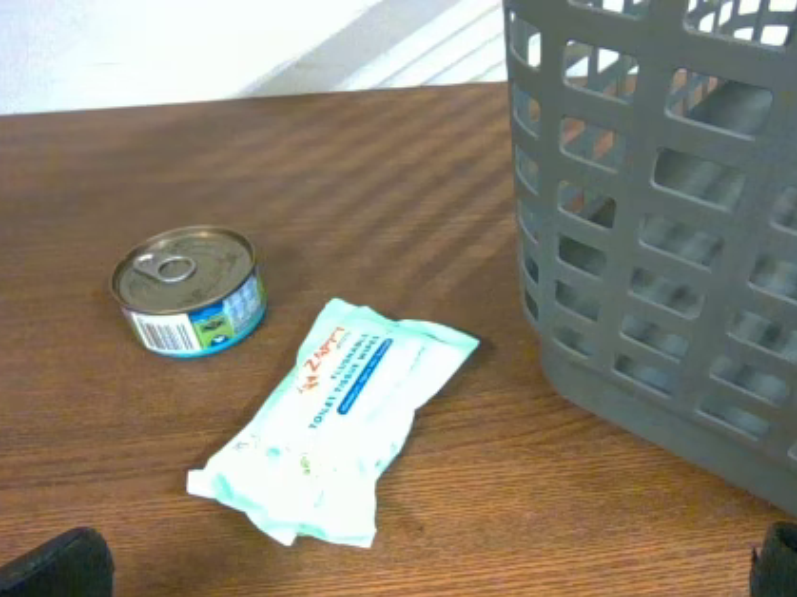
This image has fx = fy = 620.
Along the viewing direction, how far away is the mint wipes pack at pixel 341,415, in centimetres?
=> 26.2 centimetres
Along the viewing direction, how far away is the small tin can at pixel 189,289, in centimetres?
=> 31.8 centimetres
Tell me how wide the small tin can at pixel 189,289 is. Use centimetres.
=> 6.9 centimetres
